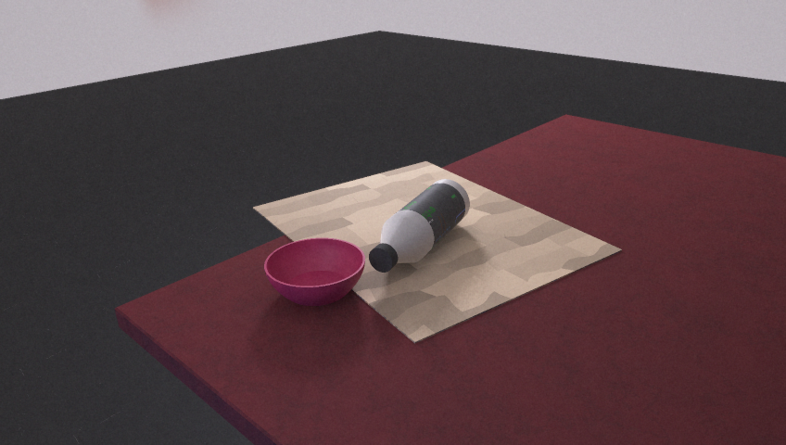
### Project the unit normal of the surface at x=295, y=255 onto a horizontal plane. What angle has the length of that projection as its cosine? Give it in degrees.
25

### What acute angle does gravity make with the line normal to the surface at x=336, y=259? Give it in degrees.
57

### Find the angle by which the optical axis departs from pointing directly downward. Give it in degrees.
64

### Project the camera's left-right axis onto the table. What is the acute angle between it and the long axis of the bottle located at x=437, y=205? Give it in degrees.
61

